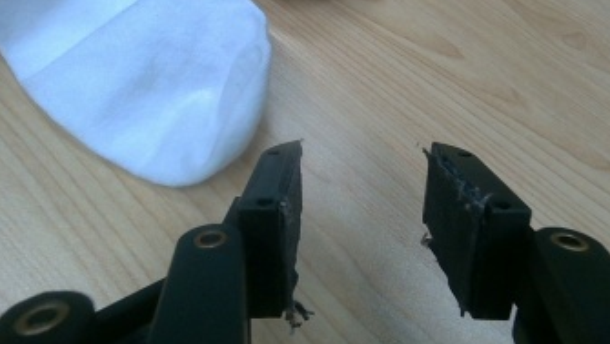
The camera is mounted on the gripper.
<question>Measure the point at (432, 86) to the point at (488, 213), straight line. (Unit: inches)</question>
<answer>5 in.</answer>
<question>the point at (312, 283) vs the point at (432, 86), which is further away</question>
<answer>The point at (432, 86).</answer>
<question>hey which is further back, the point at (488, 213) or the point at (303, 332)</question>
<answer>The point at (303, 332).</answer>
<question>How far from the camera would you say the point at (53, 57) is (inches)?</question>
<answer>6 in.</answer>
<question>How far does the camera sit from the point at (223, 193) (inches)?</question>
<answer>6 in.</answer>
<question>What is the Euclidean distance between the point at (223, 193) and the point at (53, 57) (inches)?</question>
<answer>3 in.</answer>
